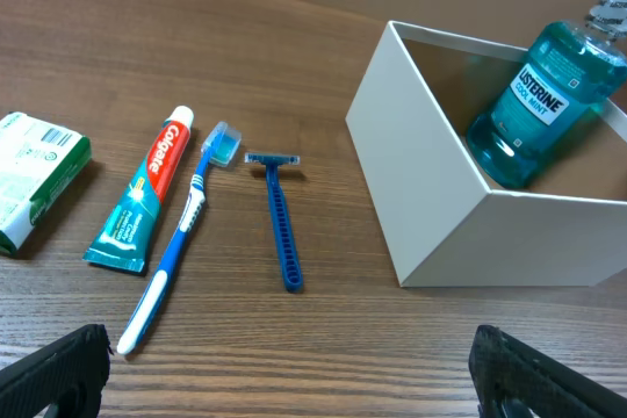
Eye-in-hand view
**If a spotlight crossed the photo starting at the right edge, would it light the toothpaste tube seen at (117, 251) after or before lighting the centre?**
after

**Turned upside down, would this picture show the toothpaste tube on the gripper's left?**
no

